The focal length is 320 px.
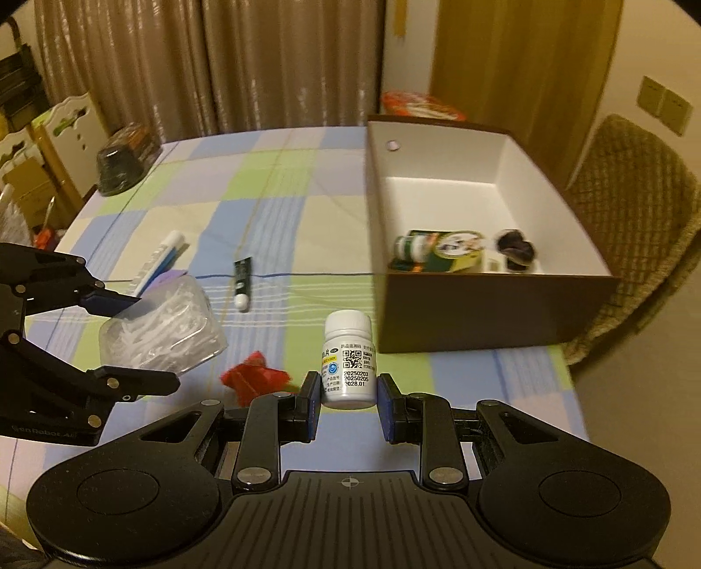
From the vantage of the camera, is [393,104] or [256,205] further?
[393,104]

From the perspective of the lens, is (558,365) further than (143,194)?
No

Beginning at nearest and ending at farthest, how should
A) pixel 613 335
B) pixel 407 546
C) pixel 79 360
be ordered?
pixel 407 546
pixel 79 360
pixel 613 335

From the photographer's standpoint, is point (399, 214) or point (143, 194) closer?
point (399, 214)

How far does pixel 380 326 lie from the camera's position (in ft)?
0.96

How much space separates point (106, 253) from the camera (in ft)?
1.40

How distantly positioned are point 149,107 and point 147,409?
1663 mm

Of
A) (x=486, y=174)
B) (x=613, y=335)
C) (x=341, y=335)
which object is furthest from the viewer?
(x=613, y=335)

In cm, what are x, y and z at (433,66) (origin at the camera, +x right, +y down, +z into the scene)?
(18.9, -53.6, 58.0)

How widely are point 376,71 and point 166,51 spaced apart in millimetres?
1014

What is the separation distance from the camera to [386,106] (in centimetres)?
57.1

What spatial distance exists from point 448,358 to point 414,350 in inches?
1.47

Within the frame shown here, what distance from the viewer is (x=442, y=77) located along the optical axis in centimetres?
59.9

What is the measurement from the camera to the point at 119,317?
0.19m

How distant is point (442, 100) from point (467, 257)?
524 mm

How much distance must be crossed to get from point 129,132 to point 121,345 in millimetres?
630

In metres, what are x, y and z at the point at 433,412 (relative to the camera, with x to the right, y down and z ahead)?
(0.024, 0.031, 0.086)

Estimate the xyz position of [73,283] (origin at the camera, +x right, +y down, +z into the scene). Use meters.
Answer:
(-0.184, -0.013, 0.161)

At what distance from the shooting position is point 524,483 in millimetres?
49

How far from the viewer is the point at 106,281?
1.277 feet

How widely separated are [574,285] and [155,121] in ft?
6.06

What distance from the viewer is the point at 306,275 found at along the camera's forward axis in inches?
15.53

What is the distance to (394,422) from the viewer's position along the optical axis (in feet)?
0.32
